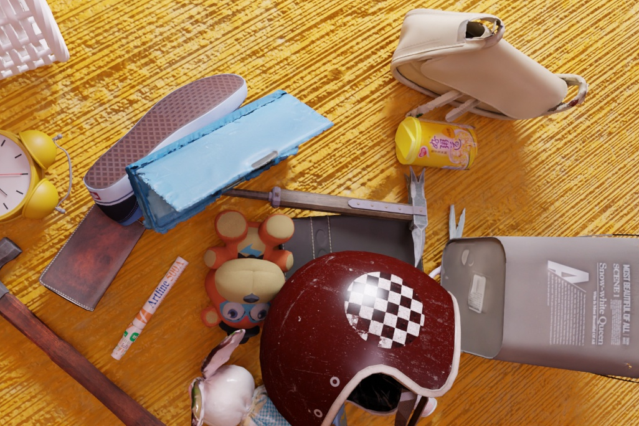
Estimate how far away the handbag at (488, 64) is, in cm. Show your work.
Edges: (390, 68), (587, 84)
Physical size across the line of sight ≈ 27.1 cm
Apparent size = √((587 - 390)² + (84 - 68)²) = 198 px
Focal length ≈ 570 px
Distance = focal length × physical size / apparent size = 570 × 27.1 / 198 = 78.0 cm
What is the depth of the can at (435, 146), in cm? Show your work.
Edges: (394, 139), (477, 147)
Physical size across the line of sight ≈ 11.8 cm
Apparent size = √((477 - 394)² + (147 - 139)²) = 83 px
Distance = focal length × physical size / apparent size = 570 × 11.8 / 83 = 81.0 cm
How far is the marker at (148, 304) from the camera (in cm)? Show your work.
Edges: (184, 259), (114, 358)
Physical size across the line of sight ≈ 15.3 cm
Apparent size = √((184 - 114)² + (358 - 259)²) = 121 px
Distance = focal length × physical size / apparent size = 570 × 15.3 / 121 = 72.1 cm
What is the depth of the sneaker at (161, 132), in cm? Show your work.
Edges: (233, 74), (106, 215)
Physical size across the line of sight ≈ 24.0 cm
Apparent size = √((233 - 106)² + (215 - 74)²) = 190 px
Distance = focal length × physical size / apparent size = 570 × 24.0 / 190 = 72.0 cm
